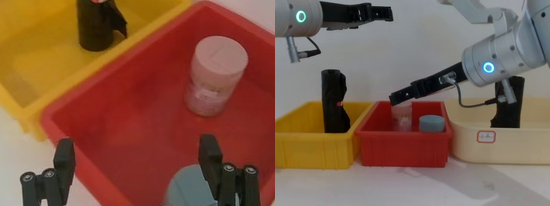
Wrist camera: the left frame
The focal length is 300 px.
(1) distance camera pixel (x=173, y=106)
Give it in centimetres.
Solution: about 34.2 centimetres
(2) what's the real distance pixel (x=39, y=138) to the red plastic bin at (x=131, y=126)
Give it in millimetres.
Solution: about 97 millimetres
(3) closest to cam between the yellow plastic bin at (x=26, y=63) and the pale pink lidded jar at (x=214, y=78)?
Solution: the pale pink lidded jar
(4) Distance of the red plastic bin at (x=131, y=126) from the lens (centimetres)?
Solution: about 32.7 centimetres
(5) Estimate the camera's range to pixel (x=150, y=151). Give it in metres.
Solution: about 0.314 metres
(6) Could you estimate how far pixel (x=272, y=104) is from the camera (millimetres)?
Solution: about 349 millimetres
